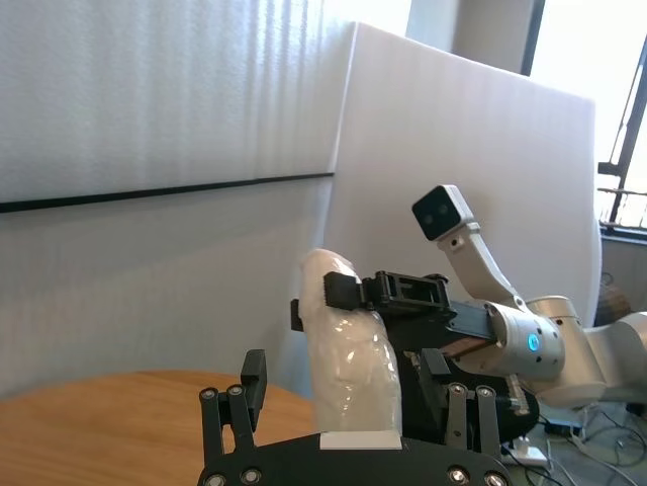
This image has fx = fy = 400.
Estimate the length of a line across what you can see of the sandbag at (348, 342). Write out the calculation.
Real size ~ 4.0 cm
Edges: (308, 349), (388, 337)
Apparent size = sqrt((388 - 308)**2 + (349 - 337)**2) = 81 px
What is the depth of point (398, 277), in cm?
20.4
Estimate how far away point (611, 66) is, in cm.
239.3
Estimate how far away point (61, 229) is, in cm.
52.9
